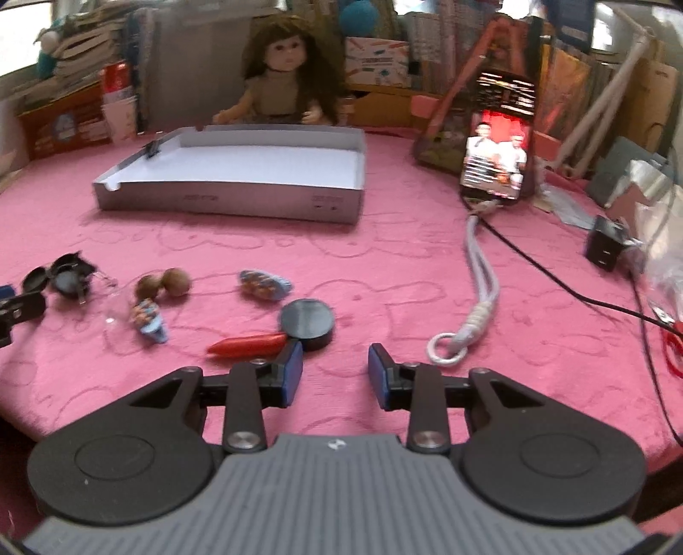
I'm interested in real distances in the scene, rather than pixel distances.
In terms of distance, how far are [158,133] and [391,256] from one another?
0.578 metres

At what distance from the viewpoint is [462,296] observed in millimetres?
225

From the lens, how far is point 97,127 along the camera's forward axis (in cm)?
51.6

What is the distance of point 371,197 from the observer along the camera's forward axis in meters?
0.340

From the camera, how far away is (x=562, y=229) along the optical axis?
333mm

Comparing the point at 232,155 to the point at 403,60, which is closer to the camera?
the point at 232,155

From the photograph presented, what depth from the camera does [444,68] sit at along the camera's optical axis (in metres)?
0.511

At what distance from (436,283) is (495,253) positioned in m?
0.086

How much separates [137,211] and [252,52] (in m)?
0.338

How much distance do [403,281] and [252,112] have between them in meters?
0.449

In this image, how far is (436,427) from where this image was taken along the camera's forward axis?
0.062 meters

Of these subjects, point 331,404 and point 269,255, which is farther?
point 269,255

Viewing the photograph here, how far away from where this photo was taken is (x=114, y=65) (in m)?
0.396

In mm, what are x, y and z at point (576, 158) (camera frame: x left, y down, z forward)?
(-493, -237, 491)

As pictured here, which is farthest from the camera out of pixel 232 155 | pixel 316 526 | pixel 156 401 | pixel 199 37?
pixel 199 37

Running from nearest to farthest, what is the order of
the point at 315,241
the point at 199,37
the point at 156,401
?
the point at 156,401, the point at 315,241, the point at 199,37

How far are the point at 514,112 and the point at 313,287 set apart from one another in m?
0.321

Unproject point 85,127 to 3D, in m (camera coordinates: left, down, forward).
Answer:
(0.598, -0.345, 0.511)

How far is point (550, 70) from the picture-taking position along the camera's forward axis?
0.436 m

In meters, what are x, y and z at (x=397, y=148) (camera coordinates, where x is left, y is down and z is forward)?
(-0.097, -0.205, 0.493)

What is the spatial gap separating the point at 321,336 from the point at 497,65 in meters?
0.392

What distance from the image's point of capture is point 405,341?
0.620ft

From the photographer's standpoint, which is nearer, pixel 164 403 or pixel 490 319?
pixel 164 403
